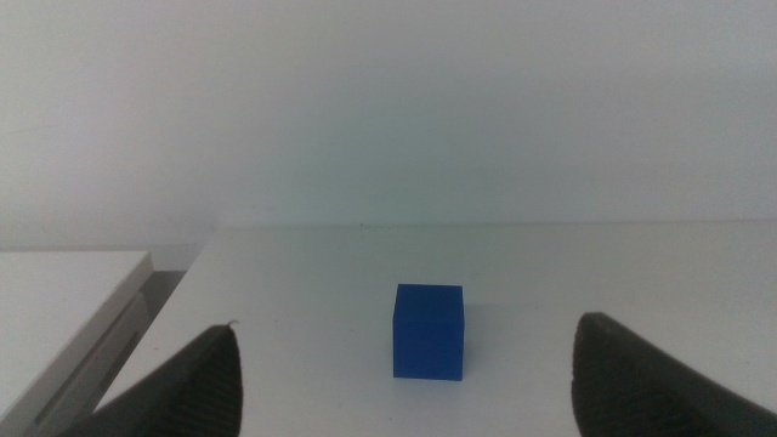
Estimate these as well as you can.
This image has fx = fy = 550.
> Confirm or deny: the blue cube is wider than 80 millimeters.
no
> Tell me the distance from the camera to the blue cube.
383 millimeters
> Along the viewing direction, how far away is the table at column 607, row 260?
564 millimeters
